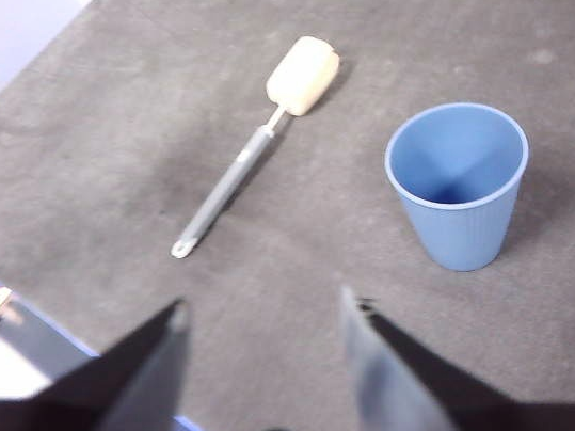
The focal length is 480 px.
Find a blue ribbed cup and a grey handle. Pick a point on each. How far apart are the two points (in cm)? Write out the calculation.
Blue ribbed cup: pixel (457, 158), depth ≈ 34.8 cm
Grey handle: pixel (262, 137), depth ≈ 49.9 cm
Difference in the image plane ≈ 14.8 cm
Depth difference = 49.9 - 34.8 = 15.1 cm
Straight-line distance = sqrt(difference in the image plane^2 + depth difference^2) = sqrt(14.8^2 + 15.1^2) = 21.1 cm
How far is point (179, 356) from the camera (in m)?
0.115
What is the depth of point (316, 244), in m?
0.423
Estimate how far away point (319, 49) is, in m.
0.501
